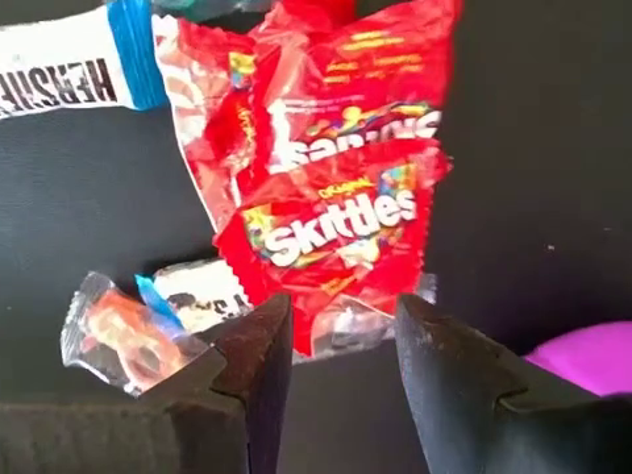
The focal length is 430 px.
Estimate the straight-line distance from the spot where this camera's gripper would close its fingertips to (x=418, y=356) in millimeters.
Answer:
26

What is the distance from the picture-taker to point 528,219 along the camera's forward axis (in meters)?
0.182

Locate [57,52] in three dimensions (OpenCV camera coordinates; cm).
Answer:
(-8.5, -6.1, 13.7)

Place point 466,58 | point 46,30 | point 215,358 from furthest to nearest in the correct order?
point 466,58 → point 46,30 → point 215,358

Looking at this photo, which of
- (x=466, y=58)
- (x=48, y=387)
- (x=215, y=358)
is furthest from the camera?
(x=48, y=387)

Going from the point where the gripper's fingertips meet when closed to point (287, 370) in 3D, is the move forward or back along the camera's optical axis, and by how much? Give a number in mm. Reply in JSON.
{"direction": "back", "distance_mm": 19}

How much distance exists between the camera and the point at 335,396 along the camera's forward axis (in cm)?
20.1

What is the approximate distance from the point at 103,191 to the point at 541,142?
17.4cm

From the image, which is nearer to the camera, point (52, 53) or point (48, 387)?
point (52, 53)

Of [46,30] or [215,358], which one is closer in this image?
[215,358]

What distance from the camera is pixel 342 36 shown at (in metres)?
0.131

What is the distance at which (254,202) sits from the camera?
0.472 ft

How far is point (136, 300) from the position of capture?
173mm

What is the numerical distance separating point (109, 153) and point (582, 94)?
0.600ft

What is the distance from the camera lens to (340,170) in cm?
14.3

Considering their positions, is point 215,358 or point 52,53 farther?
point 52,53

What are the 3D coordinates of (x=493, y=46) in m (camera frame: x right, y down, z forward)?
(0.065, -0.070, 0.158)

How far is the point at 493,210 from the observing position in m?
0.179

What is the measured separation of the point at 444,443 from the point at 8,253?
173mm

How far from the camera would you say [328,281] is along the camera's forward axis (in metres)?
0.152

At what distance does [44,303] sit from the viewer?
17.3cm

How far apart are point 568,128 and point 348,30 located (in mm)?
101

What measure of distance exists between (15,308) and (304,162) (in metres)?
0.136

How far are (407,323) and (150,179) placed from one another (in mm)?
116

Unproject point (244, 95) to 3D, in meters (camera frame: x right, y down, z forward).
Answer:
(-0.024, -0.046, 0.140)

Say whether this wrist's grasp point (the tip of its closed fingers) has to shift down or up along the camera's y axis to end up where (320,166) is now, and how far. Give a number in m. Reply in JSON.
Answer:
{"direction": "up", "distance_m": 0.043}

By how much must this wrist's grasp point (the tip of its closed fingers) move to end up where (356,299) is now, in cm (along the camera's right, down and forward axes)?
(0.6, 0.3, 4.7)
